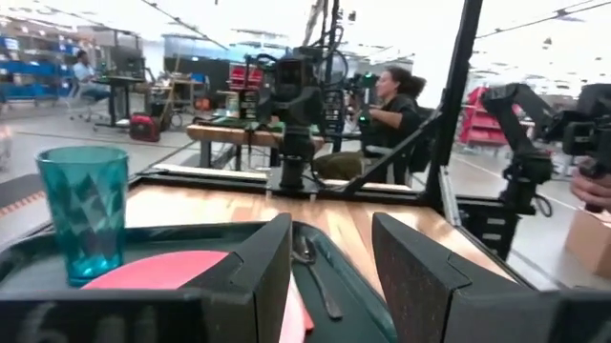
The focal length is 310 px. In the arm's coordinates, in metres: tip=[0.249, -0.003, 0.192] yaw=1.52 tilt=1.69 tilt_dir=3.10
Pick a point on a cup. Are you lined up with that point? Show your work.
Cup: pixel (83, 211)
Going straight down, the gripper lands: below the picture
Gap right in the picture ≈ -0.258 m
Gap up in the picture ≈ 0.229 m
Picture right, in the arm's axes = (cos(yaw), sin(yaw)) = (cos(1.52), sin(1.52)) = (0.051, 0.999)
Picture up, in the arm's axes = (-sin(yaw), cos(yaw)) = (-0.999, 0.051)
Move = gap right * picture right + gap up * picture up = -0.258 * (0.051, 0.999) + 0.229 * (-0.999, 0.051) = (-0.242, -0.246) m
Goal = tip + move = (0.249, -0.003) + (-0.242, -0.246) = (0.007, -0.249) m
Distance to move = sqrt((-0.242)^2 + (-0.246)^2) = 0.345 m
Lined up (within 0.02 m)? 0.345 >= 0.02, so no
